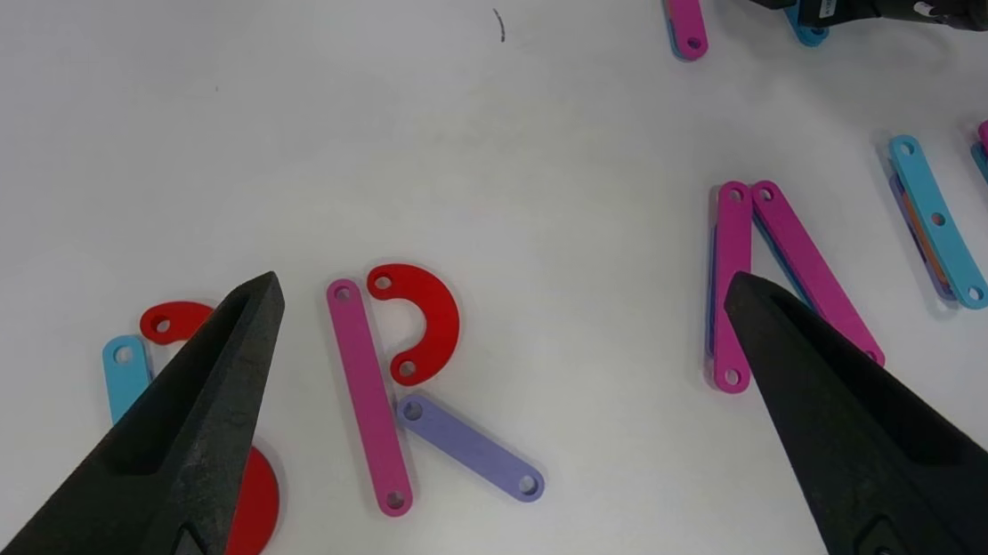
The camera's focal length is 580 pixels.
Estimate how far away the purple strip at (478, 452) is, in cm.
30.5
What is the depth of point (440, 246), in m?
0.336
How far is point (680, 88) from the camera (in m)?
0.379
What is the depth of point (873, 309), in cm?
34.7
